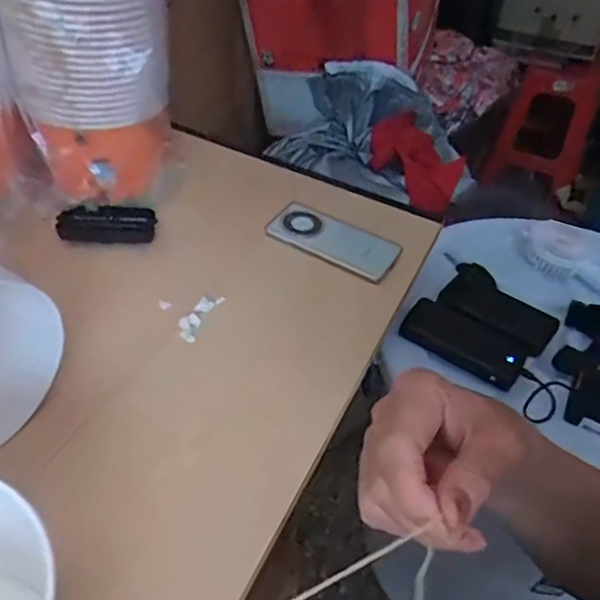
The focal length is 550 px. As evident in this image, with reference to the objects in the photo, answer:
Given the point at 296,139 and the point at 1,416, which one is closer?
the point at 1,416

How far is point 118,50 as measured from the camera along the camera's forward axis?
20.93 inches

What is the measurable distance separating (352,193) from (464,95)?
3.264 feet

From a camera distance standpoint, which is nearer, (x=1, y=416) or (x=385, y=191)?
(x=1, y=416)

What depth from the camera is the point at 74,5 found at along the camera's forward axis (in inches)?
19.98

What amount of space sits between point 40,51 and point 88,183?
151mm

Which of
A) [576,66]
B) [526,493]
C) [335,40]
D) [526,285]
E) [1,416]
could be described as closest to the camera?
[526,493]

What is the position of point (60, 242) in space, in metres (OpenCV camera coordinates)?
(-0.275, -0.067, 0.634)

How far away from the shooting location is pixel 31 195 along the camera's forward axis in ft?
2.026

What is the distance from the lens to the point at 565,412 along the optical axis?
66.7 cm

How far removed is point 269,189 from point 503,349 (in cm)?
38.9

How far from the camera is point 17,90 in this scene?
1.869ft

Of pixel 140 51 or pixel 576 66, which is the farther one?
pixel 576 66

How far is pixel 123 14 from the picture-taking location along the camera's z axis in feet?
1.690

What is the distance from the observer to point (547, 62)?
6.944 ft

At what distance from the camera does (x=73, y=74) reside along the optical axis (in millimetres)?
548

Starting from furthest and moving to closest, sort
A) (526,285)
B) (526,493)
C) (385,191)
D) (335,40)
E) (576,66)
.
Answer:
(576,66)
(385,191)
(335,40)
(526,285)
(526,493)

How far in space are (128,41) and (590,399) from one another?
0.643 metres

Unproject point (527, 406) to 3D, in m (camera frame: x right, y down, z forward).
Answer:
(0.275, 0.129, 0.669)

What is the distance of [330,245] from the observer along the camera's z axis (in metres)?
0.694

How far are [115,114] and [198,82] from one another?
909 mm

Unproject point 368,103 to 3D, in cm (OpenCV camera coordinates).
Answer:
(15.7, -44.8, 125.9)

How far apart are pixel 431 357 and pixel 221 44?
982mm
